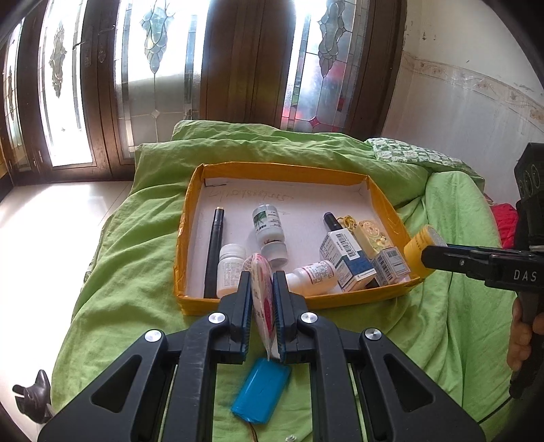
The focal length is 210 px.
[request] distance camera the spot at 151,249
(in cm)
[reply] roughly 22.8 cm
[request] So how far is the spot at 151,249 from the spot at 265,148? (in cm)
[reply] roughly 26.7 cm
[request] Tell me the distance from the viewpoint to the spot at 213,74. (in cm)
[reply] roughly 79.2 cm
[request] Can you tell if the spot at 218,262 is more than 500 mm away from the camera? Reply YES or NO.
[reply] NO
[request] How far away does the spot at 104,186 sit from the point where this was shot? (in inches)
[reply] roughly 42.5 in
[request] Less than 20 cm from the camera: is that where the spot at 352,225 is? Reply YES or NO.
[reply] NO
